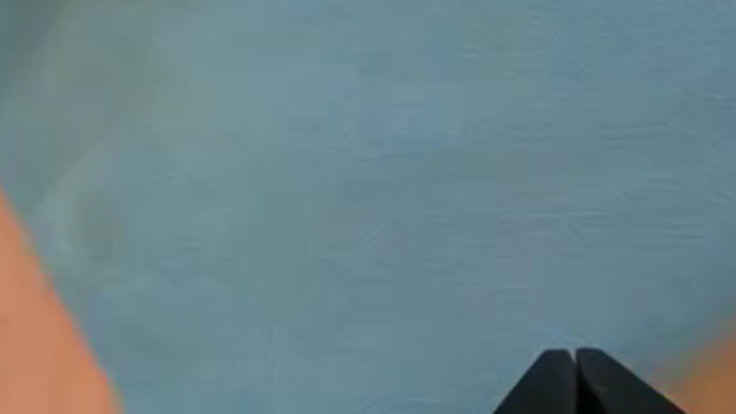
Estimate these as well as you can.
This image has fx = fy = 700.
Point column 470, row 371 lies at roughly 129 millimeters from the camera.
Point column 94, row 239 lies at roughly 176 millimeters from the camera.
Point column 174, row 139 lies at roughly 173 millimeters from the camera.
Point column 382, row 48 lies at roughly 156 millimeters from the camera.
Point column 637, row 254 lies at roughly 122 millimeters from the camera.
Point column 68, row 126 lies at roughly 188 millimeters from the camera.
